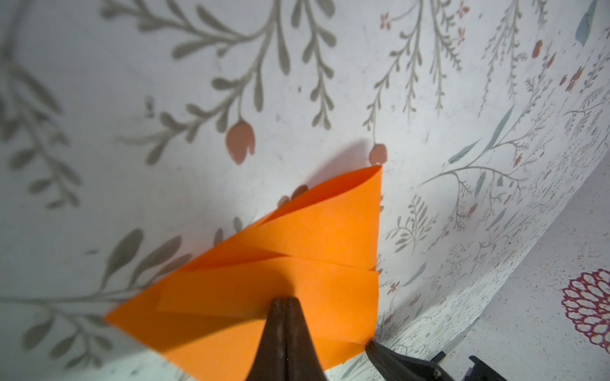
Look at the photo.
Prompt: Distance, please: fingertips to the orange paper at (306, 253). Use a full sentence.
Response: The distance separating the orange paper from the fingertips is 2.9 centimetres.

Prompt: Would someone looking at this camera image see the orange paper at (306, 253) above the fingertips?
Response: Yes.

